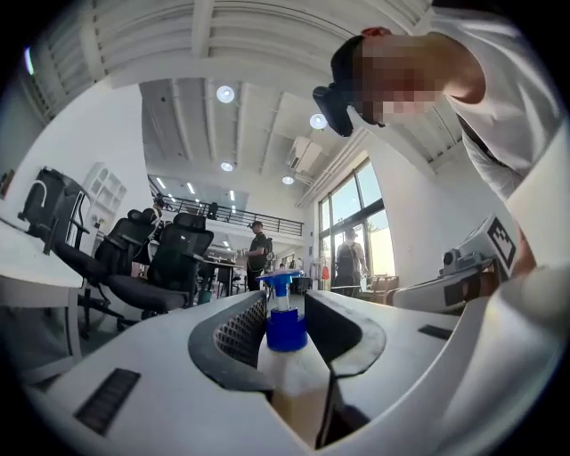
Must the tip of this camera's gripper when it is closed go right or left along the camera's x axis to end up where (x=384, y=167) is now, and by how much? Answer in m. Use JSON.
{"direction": "right", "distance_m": 2.485}

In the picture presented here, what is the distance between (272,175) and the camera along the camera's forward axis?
7037mm

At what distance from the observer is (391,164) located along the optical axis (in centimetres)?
250.9

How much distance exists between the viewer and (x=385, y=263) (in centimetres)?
272.3

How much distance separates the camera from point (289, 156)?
501.6 cm

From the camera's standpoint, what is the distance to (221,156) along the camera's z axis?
19.792ft

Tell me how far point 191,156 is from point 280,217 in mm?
5748

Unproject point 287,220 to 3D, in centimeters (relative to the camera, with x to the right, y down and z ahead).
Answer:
(19.0, -30.4, 681.9)

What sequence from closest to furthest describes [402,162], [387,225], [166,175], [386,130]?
[386,130] < [402,162] < [387,225] < [166,175]

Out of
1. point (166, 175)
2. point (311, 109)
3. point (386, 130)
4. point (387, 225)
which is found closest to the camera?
point (386, 130)

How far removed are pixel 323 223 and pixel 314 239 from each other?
0.82 m

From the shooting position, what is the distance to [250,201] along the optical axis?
6.50 metres

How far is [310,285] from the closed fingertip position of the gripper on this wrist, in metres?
5.90

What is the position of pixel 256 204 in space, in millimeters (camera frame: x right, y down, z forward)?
(-1363, -1095, 6556)

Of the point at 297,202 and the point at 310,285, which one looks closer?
the point at 310,285

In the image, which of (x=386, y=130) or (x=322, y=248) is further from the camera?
(x=322, y=248)

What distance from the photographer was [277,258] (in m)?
7.22

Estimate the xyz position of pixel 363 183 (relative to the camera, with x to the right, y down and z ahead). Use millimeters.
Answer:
(2589, -1401, 3855)

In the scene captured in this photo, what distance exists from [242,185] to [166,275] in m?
6.29

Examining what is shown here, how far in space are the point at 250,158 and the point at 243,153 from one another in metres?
0.44

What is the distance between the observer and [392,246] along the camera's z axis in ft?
7.62

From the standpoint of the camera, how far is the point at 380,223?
308.6cm

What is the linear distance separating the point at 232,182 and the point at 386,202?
6.41m

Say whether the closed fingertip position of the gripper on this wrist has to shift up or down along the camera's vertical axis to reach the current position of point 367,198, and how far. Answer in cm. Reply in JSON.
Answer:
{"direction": "up", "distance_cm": 90.7}

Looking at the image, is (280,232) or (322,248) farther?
(280,232)

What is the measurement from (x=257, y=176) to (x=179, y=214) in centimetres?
634.1

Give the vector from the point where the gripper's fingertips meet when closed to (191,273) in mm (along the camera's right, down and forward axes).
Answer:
(-602, 253, 631)
